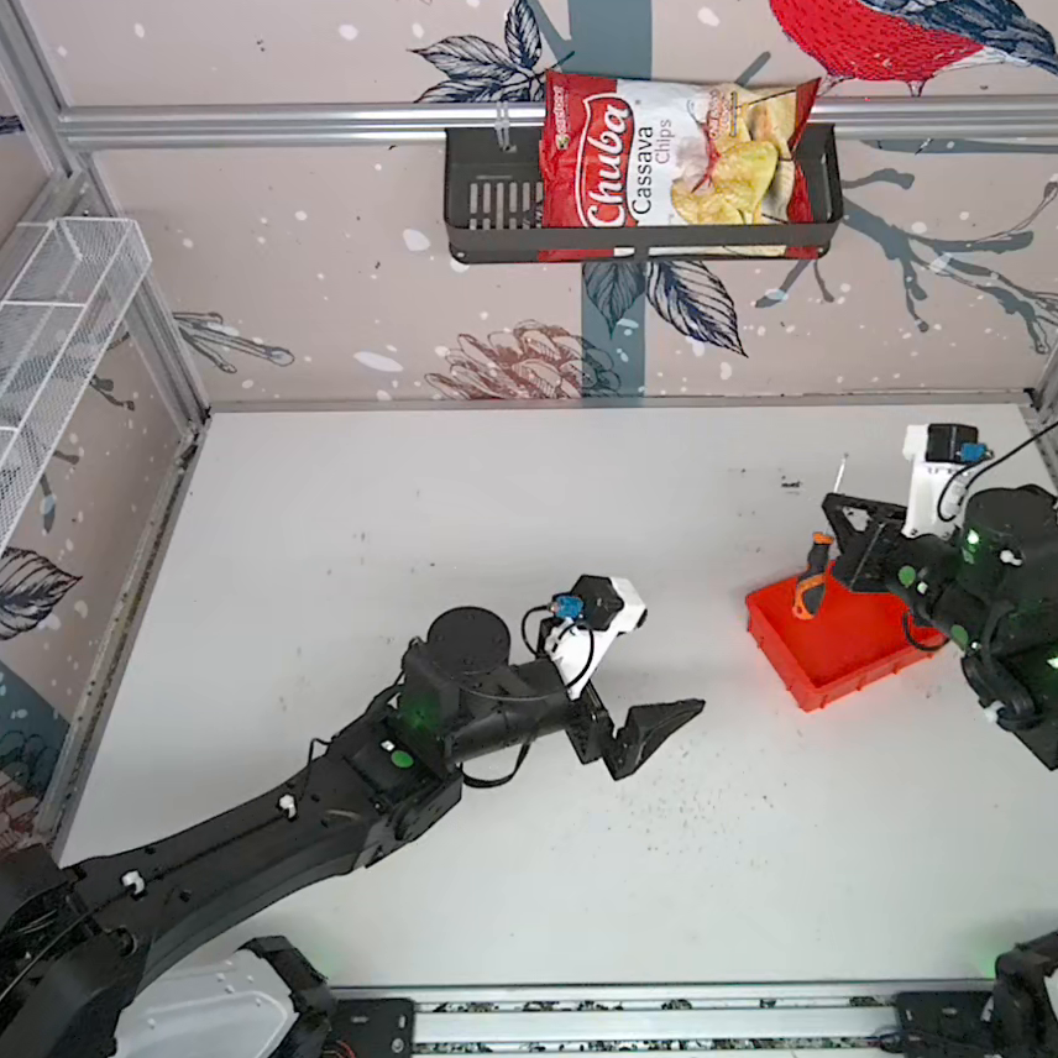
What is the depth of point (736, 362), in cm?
123.6
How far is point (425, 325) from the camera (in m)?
1.186
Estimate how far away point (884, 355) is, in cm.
123.1
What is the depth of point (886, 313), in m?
1.183
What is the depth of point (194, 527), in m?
1.140
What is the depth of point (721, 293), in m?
1.163
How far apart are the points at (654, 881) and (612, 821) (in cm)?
6.7
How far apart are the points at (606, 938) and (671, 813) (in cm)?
12.8
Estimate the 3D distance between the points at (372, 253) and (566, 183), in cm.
31.8
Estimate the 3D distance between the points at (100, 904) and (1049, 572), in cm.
58.1
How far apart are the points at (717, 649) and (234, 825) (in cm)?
58.5
